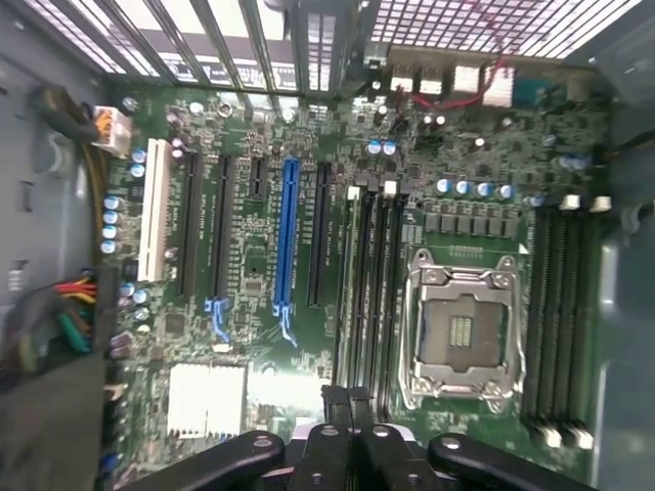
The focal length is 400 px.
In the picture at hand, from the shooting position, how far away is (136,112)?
10.04 inches

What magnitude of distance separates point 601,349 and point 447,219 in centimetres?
13.3

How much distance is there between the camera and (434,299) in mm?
257

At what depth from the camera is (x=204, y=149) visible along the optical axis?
0.843 feet

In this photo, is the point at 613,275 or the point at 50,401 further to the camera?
the point at 613,275

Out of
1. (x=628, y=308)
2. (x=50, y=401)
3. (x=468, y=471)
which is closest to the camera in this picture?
(x=468, y=471)

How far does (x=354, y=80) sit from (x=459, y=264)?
135 millimetres

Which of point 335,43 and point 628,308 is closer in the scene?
point 335,43

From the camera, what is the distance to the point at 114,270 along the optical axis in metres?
0.246

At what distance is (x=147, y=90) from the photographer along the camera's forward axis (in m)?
0.256

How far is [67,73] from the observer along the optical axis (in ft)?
0.711

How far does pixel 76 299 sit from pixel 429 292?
0.207 m

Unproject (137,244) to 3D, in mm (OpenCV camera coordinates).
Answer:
(-120, -3, 255)

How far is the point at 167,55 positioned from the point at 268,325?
0.167 meters

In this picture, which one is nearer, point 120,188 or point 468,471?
point 468,471

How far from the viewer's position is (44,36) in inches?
7.77

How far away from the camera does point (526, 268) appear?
0.864 feet

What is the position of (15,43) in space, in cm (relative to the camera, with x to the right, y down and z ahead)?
(-14.1, -9.4, 18.1)

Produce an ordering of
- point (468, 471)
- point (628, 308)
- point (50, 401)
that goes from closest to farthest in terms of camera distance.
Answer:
point (468, 471) → point (50, 401) → point (628, 308)

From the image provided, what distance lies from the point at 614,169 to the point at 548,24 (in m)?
0.118

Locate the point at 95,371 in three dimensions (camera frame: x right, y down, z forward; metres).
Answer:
(-0.128, 0.067, 0.221)

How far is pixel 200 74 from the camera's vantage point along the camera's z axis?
23.9 centimetres

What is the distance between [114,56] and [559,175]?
0.282 metres
